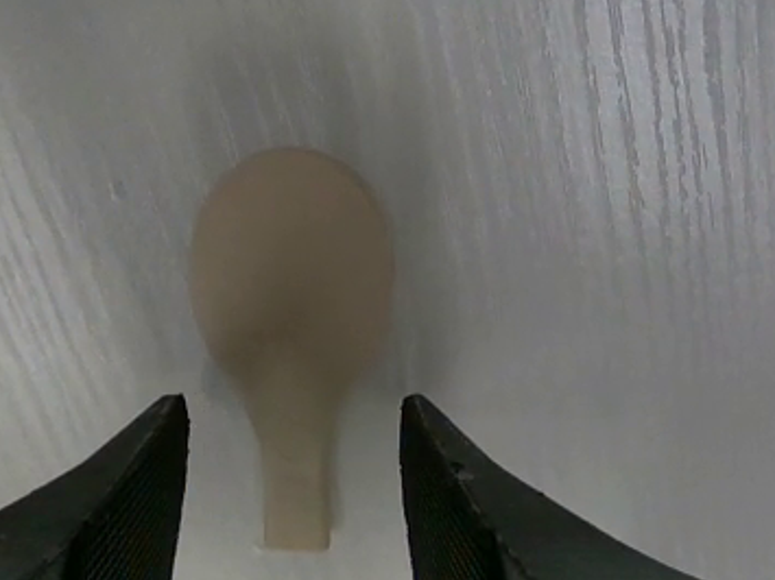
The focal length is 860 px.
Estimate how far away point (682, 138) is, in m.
0.133
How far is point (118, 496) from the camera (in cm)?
10.0
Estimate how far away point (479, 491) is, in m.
0.101
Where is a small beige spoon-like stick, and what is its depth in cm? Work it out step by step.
Location: (293, 288)
Endpoints: (208, 348), (380, 348)
Apparent size = 380 - 208 = 172 px
True size ≈ 3.1 cm
Depth = focal length × true size / apparent size = 860 × 3.1 / 172 = 15.5 cm
